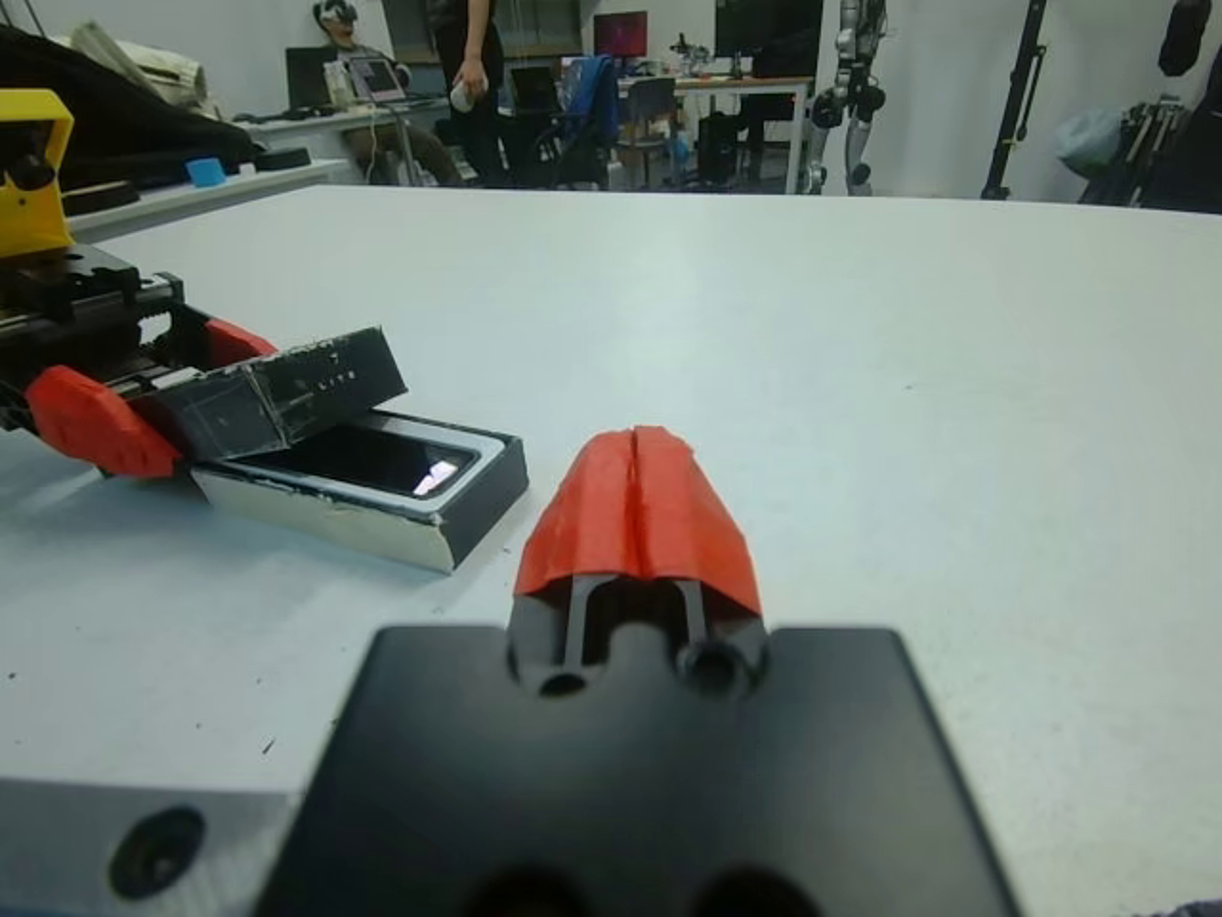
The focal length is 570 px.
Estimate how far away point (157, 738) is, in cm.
13.3
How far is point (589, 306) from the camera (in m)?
0.36
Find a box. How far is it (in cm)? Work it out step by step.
Pixel: (371, 486)
Opposite edges: (244, 459), (506, 509)
Size in pixels = √((506 − 244)² + (509 − 459)²) = 267 px
Real size ≈ 9.0 cm
Distance = focal length × real size ÷ size in pixels = 570 × 9.0 ÷ 267 = 19.2 cm
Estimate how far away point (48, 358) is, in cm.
20.6
